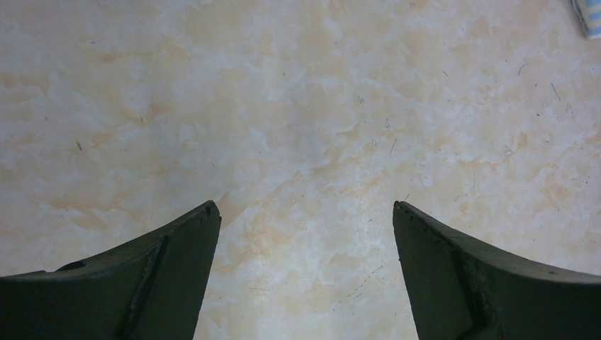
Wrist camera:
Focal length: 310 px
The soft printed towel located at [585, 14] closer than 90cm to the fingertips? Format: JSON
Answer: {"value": true}
